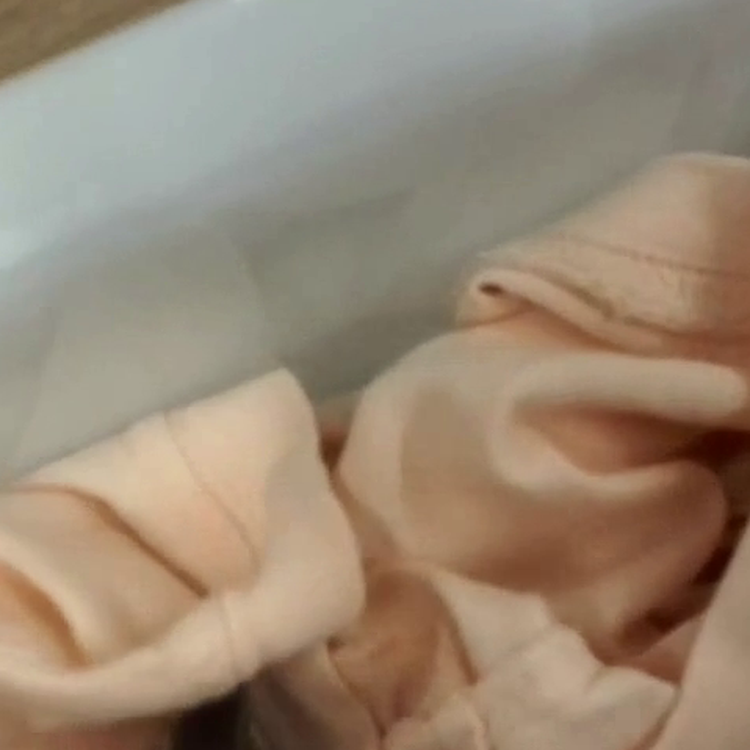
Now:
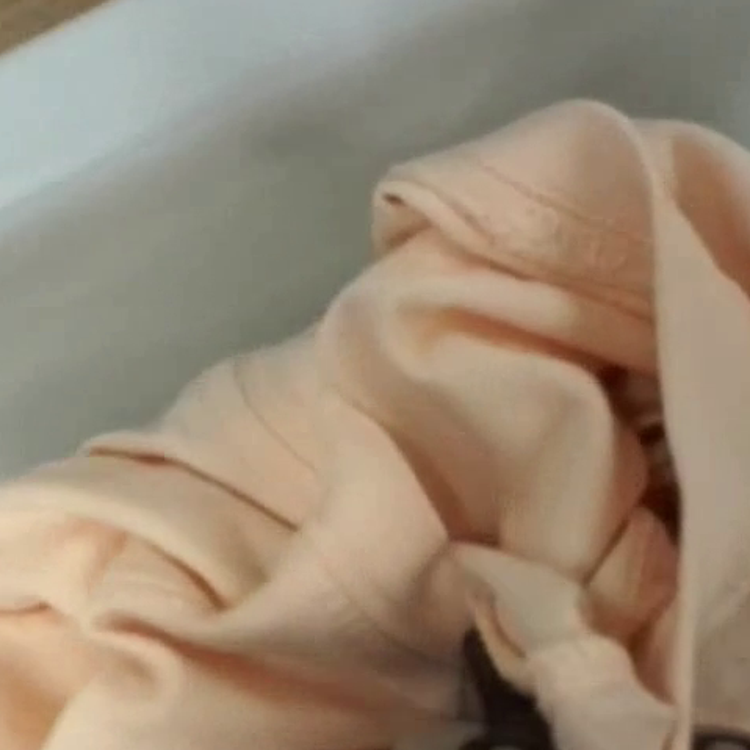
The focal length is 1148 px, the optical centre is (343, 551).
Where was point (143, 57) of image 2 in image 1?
[292, 45]
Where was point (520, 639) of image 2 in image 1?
moved
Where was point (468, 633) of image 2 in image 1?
moved
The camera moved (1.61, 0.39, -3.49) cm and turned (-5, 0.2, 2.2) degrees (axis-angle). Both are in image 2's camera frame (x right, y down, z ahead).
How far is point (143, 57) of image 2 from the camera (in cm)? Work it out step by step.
Same point in image 1: (292, 45)
Lens distortion: small
Corrected for the turn = (292, 45) rotated by (5, -0.2, -2.2) degrees = (263, -77)
Disparity in y = -77 - 57 = -134 px
Pixels from centre = -77 - 551 = -628 px
Depth = (focal length * move down - pixels from centre * move ahead) / disparity = (1148 * 0.39 - (-628) * (-3.49)) / (-134) = (447.72 - 2191.72) / (-134) = -1744 / (-134) = 13.0 cm
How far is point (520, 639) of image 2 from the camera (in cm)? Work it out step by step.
Same point in image 1: it moved, so can't triangulate
Depth by eye ≈ 14.2 cm
